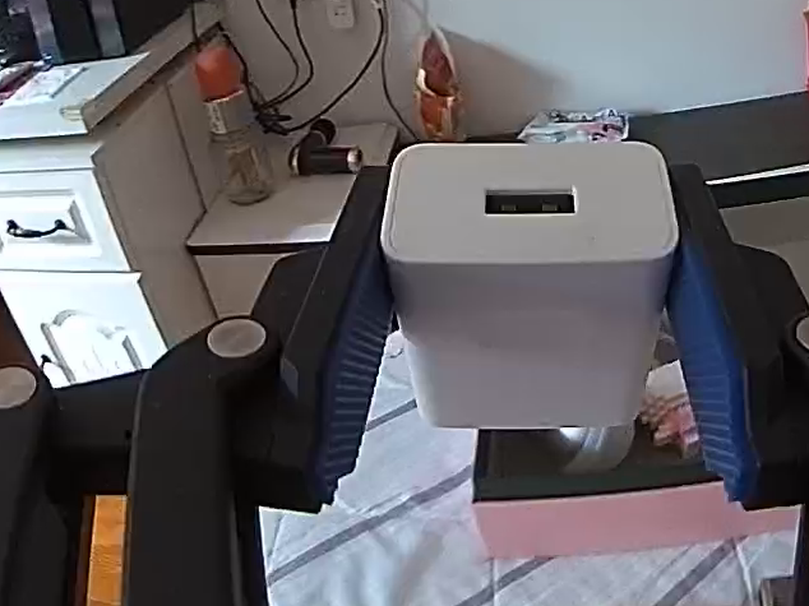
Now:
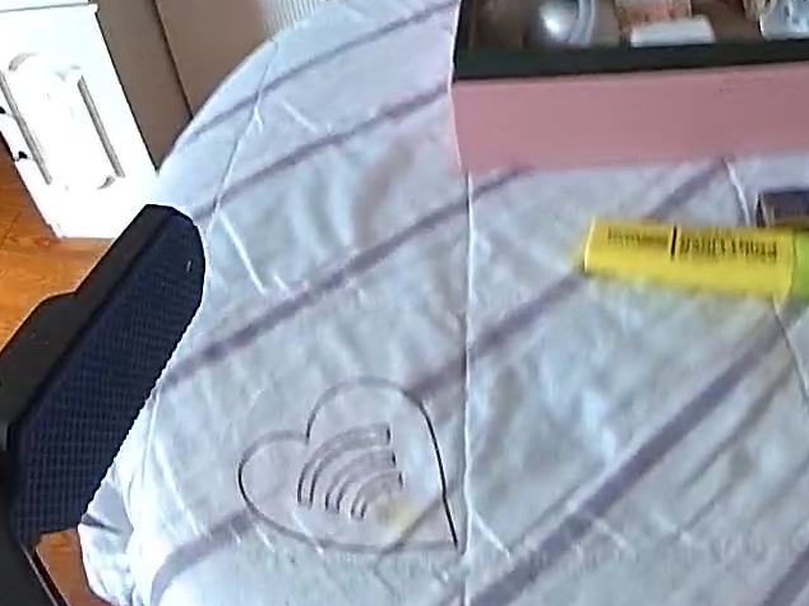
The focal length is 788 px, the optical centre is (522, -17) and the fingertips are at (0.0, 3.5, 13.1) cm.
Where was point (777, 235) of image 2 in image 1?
out of view
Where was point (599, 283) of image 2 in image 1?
out of view
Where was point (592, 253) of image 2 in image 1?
out of view
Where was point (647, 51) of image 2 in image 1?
[656, 468]
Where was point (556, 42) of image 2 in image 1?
[570, 448]
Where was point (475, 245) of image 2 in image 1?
out of view
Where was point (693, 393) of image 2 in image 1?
out of view
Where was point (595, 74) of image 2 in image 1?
[607, 493]
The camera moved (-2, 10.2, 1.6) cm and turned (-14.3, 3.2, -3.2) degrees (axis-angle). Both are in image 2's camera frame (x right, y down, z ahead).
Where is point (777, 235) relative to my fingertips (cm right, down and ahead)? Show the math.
In image 1: out of view, so can't triangulate
Depth by eye ≈ 26.3 cm
Right of the camera ≈ 9.2 cm
Down from the camera ≈ 9.1 cm
From the fingertips = (right, down, depth) - fingertips = (9.2, 9.1, 26.3) - (0.0, 3.5, 13.1) = (9.2, 5.6, 13.2) cm
If I closed now, would that point be between the fingertips? no
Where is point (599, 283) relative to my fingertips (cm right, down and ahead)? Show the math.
In image 1: out of view, so can't triangulate
Depth by eye ≈ 26.6 cm
Right of the camera ≈ 2.8 cm
Down from the camera ≈ 10.7 cm
From the fingertips = (right, down, depth) - fingertips = (2.8, 10.7, 26.6) - (0.0, 3.5, 13.1) = (2.8, 7.2, 13.5) cm
If I closed now, would that point be between the fingertips? no
